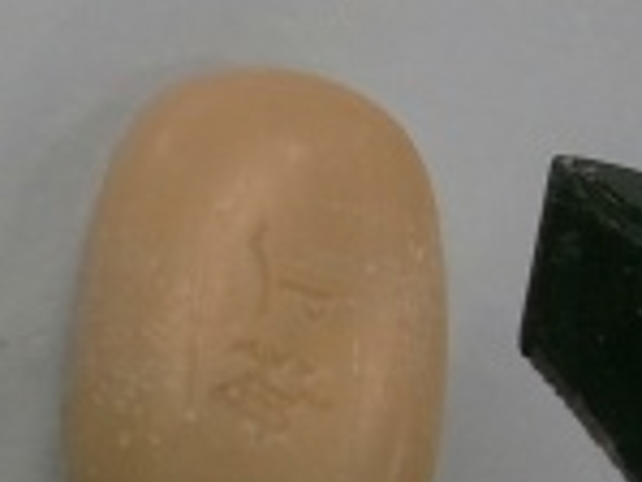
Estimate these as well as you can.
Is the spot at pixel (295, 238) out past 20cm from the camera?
no

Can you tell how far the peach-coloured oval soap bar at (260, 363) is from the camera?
13.7cm

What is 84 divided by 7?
12

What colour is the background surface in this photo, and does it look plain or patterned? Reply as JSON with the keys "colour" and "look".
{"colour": "grey", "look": "plain"}

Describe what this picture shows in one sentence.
A rounded peach-tan bar that looks like soap, with faint marks on its face, sits against a plain grey surface, with a dark angular piece at the right edge.

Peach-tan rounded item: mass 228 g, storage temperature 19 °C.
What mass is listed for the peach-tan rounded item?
228 g

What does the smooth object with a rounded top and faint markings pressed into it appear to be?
It appears to be a bar of soap.

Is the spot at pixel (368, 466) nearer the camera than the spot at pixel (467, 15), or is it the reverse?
the spot at pixel (368, 466)

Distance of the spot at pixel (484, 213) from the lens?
18.2cm

